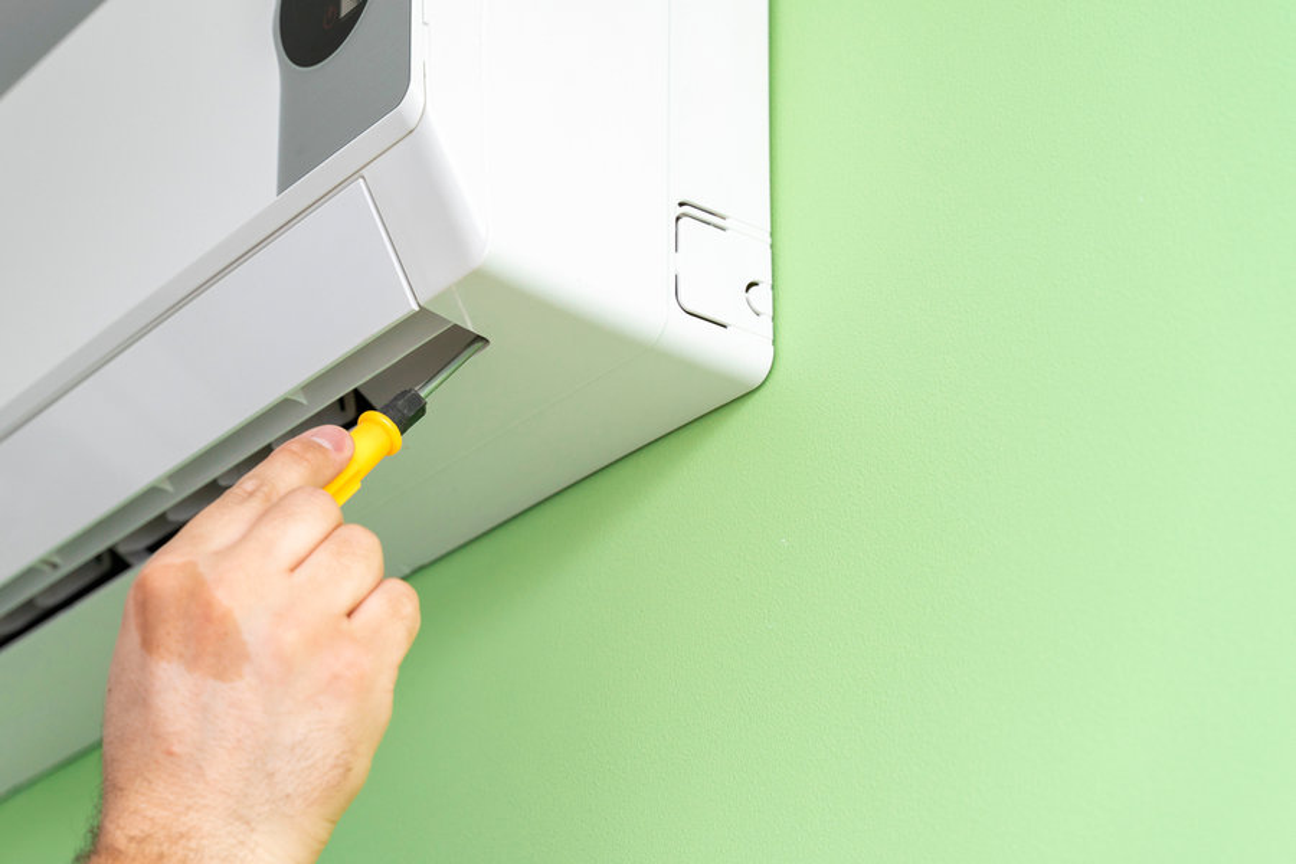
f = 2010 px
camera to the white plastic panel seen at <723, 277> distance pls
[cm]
103.0 cm

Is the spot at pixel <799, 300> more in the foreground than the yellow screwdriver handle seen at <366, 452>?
No

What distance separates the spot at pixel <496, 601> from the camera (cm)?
117.5 cm

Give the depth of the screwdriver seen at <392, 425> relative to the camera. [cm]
92.4 cm

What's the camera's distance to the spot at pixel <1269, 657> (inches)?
31.9 in

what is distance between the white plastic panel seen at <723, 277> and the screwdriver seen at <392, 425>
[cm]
20.4 cm

